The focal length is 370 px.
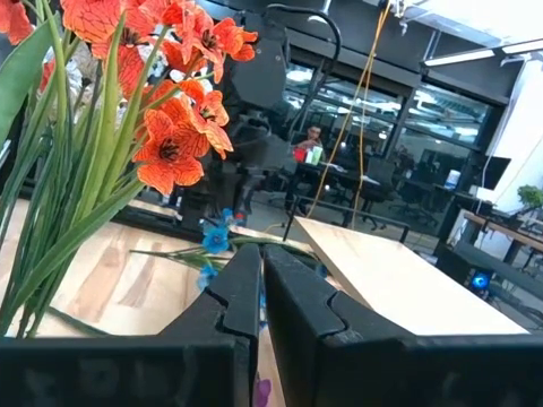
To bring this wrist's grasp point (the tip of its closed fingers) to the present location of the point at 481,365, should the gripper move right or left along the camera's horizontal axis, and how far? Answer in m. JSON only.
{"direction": "right", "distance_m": 0.021}

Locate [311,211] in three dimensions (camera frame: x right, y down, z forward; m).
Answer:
(0.424, 0.090, 4.083)

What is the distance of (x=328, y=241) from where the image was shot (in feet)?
1.700

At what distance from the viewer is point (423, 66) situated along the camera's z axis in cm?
418.2

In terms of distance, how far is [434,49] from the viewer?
4.138 meters

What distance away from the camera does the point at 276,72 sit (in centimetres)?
43.4

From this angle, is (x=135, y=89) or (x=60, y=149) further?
(x=60, y=149)

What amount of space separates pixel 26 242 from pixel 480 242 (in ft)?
13.078

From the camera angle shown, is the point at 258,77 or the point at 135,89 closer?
the point at 135,89

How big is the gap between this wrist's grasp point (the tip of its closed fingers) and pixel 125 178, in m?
0.086

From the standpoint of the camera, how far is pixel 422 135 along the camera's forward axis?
441.6 cm

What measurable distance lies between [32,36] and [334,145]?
167.36 inches

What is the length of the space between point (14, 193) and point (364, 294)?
311 millimetres

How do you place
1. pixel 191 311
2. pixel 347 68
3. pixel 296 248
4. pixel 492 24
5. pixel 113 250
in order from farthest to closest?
pixel 347 68 > pixel 492 24 > pixel 296 248 > pixel 113 250 > pixel 191 311

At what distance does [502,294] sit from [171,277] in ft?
12.063

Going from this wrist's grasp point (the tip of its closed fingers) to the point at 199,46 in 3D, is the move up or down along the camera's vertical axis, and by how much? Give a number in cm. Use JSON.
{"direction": "up", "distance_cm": 8.3}

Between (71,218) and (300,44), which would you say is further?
(300,44)

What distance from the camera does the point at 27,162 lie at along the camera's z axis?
17.4 centimetres

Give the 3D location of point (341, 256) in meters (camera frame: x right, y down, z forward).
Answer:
(0.085, 0.065, 0.471)

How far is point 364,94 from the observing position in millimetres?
4223

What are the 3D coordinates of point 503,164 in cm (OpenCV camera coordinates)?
(210.6, -35.7, 356.4)

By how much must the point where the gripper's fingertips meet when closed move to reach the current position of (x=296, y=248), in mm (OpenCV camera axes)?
(56, 82, 729)

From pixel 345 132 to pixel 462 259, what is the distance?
1.753 meters

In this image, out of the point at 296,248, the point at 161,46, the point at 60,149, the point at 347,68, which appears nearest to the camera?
the point at 161,46

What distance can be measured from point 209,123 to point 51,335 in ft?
1.110

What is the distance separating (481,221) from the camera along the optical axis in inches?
137.59

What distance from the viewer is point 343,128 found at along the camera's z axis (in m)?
4.273
